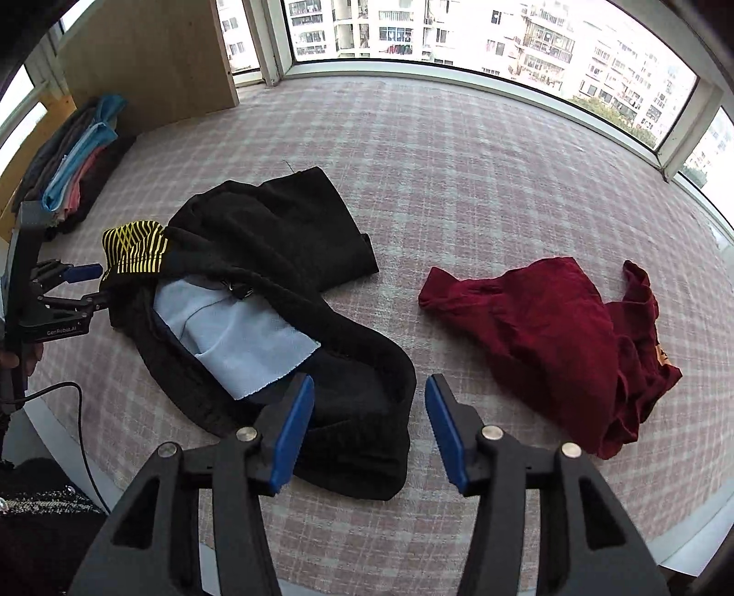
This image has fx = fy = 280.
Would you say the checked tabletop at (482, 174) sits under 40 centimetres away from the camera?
Yes
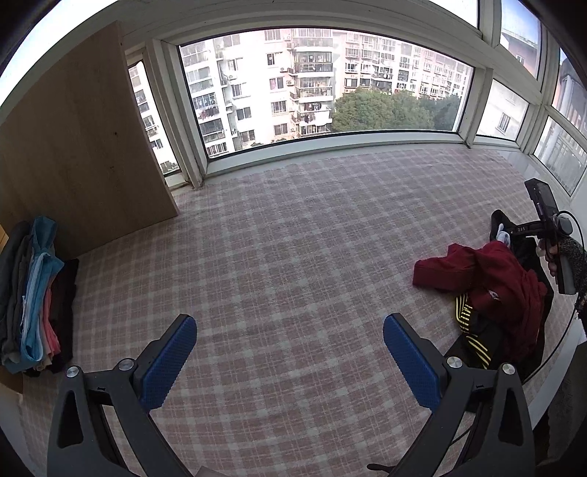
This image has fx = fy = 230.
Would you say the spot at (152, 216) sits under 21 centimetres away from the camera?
No
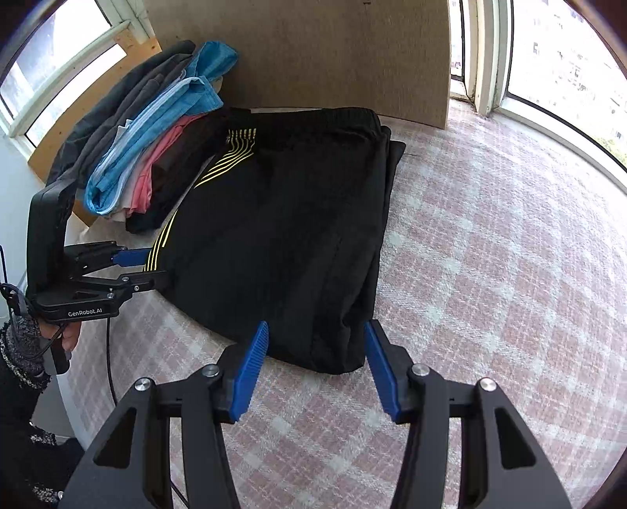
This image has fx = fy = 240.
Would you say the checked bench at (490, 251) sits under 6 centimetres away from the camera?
No
